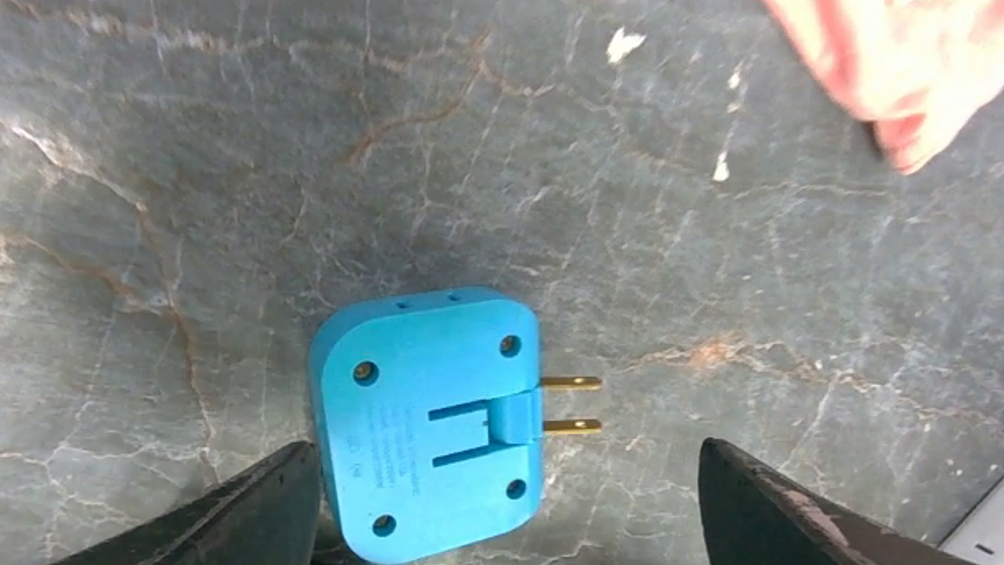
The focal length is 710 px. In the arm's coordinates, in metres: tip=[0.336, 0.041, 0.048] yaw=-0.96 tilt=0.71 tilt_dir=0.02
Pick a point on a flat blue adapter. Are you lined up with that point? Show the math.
Flat blue adapter: at (425, 421)
Spot straight below the gripper: (459, 417)
Offset right in the picture ≈ -0.009 m
Offset up in the picture ≈ 0.000 m
Picture right, in the arm's axes = (cos(yaw), sin(yaw)) = (cos(-0.96), sin(-0.96)) = (0.574, -0.819)
Picture up, in the arm's axes = (-sin(yaw), cos(yaw)) = (0.819, 0.574)
Move = offset right × picture right + offset up × picture up = -0.009 × (0.574, -0.819) + 0.000 × (0.819, 0.574) = (-0.005, 0.007) m
Target = tip + move = (0.336, 0.041) + (-0.005, 0.007) = (0.331, 0.048) m
Length of the move = √((-0.005)² + 0.007²) = 0.009 m
Lined up (within 0.02 m)? 0.009 < 0.02, so yes
